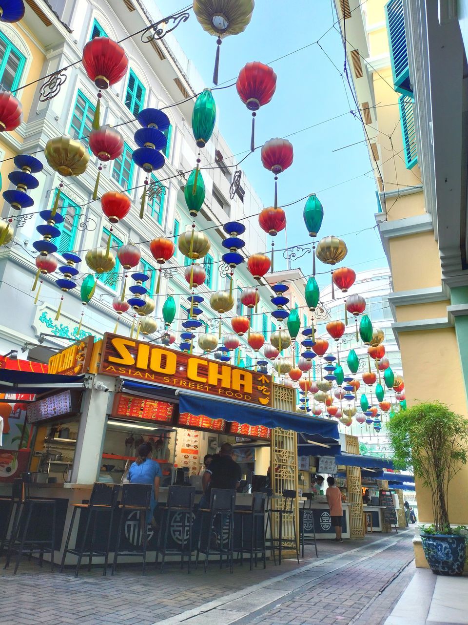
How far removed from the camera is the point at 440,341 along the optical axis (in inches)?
302

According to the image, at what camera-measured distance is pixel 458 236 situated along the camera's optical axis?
20.8 ft

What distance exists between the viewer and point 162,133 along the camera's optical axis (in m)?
6.48

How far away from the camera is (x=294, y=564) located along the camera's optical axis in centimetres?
787

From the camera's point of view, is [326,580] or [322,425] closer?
[326,580]

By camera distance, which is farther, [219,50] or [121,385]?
[121,385]

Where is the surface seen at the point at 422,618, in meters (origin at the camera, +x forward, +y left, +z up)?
(3.89, -1.69, -2.75)

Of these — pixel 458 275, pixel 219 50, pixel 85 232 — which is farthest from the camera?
pixel 85 232

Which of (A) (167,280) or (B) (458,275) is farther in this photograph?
(A) (167,280)

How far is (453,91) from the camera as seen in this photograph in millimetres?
3990

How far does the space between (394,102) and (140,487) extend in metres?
9.29

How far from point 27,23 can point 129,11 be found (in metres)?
4.86

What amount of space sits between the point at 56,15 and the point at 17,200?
10.2 m

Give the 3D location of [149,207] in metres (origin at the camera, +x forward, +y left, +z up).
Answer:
(18.05, 3.52, 4.36)

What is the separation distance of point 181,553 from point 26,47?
14921 millimetres

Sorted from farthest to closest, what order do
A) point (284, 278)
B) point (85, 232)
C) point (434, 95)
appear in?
1. point (284, 278)
2. point (85, 232)
3. point (434, 95)

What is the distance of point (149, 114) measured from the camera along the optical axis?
630 centimetres

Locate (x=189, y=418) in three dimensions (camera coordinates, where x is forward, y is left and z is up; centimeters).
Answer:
(927, 94, -226)

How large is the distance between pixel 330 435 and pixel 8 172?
11114mm

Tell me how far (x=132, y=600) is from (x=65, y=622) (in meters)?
1.00

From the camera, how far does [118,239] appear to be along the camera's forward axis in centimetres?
1600

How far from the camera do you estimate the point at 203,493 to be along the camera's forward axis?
7.73 meters

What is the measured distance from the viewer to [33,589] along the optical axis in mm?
4996
